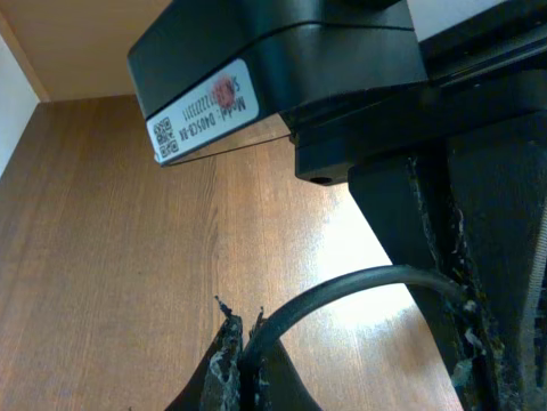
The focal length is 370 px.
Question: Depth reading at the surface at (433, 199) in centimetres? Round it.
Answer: 10

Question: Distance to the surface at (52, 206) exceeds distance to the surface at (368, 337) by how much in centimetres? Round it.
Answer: 15

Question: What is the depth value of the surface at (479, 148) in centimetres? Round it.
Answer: 8

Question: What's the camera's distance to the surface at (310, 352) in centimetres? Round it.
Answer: 48

